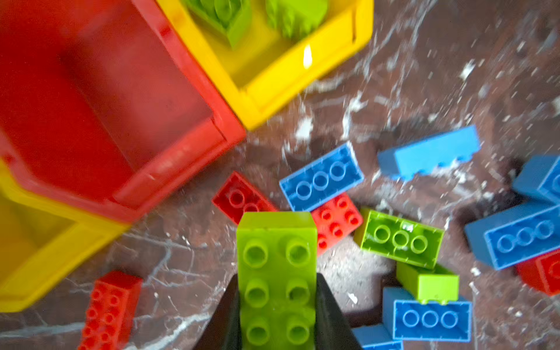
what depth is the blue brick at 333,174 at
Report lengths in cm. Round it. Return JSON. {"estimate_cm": 17}
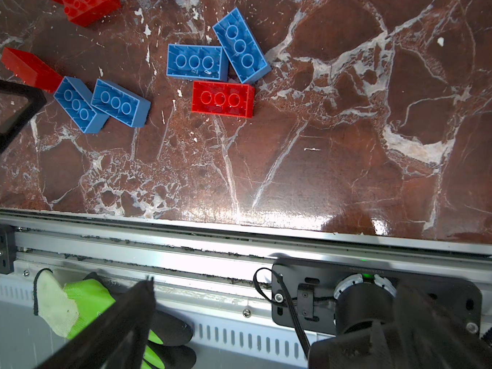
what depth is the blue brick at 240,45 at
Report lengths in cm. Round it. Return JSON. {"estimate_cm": 25}
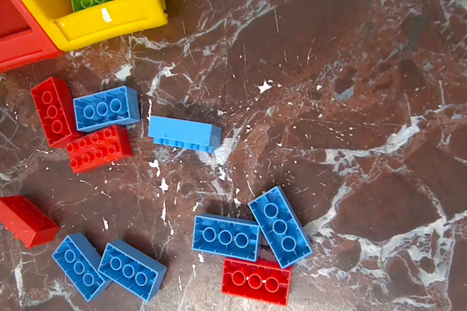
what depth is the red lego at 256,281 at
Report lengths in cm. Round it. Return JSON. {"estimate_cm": 29}
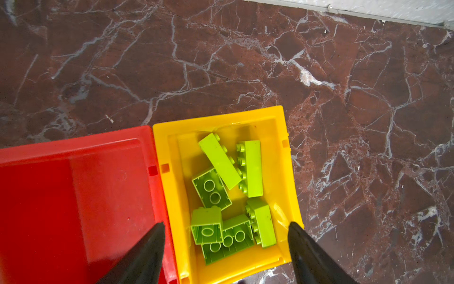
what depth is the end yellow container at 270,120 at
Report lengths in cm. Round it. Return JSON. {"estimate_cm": 16}
